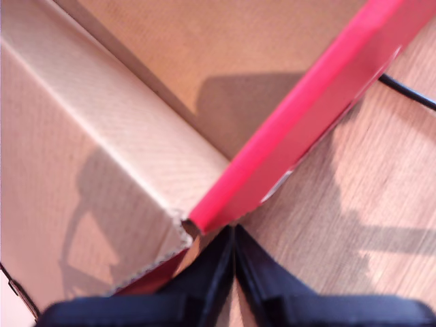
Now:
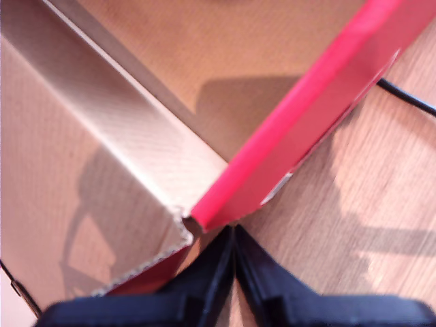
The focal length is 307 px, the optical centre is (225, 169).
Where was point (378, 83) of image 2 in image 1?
[379, 79]
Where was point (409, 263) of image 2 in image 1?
[409, 258]
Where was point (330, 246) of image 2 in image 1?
[330, 241]
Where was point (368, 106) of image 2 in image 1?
[368, 101]
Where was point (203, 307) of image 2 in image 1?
on the gripper
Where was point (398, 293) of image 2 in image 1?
[398, 289]
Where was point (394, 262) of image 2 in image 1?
[394, 257]
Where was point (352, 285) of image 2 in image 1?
[352, 281]
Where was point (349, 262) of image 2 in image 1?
[349, 257]
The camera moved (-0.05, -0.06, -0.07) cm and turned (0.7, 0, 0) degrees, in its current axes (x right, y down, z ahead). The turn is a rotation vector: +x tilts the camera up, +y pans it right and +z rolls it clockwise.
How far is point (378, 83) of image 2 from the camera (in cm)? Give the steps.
Same point in image 1: (379, 79)
Lens distortion: small
With the camera's turn undone = (379, 79) rotated by (-0.7, 0, 0) degrees = (378, 83)
Disparity in x = 378 - 378 = 0 px, too small to triangulate
Estimated depth ≈ 17.2 cm
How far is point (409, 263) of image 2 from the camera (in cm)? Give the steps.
Same point in image 1: (409, 258)
Lens distortion: small
With the camera's turn undone = (409, 258) rotated by (-0.7, 0, 0) degrees = (410, 262)
Disparity in x = 410 - 409 = 1 px, too small to triangulate
Estimated depth ≈ 16.4 cm
